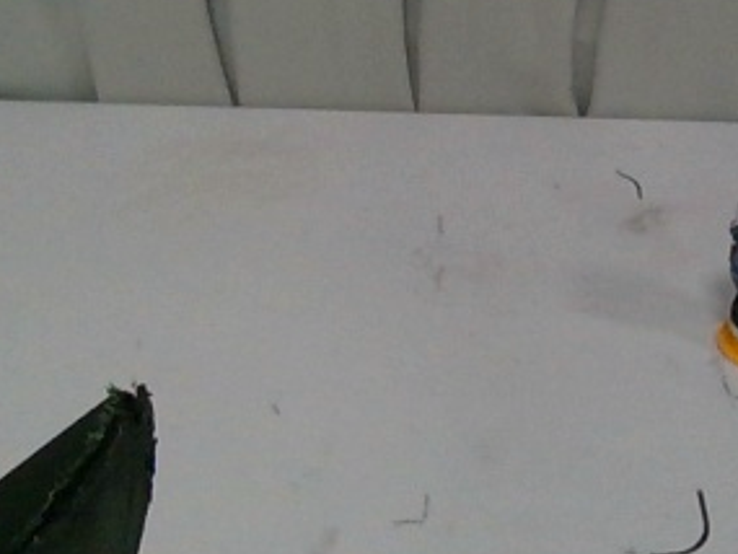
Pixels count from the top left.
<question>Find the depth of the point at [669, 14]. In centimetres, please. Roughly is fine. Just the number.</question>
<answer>63</answer>
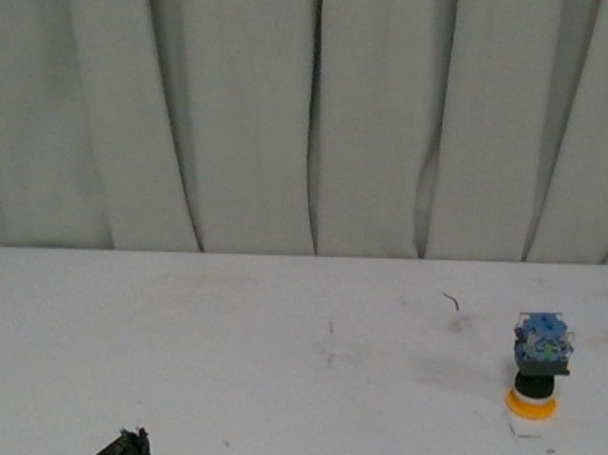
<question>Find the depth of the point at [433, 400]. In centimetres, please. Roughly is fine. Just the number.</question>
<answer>50</answer>
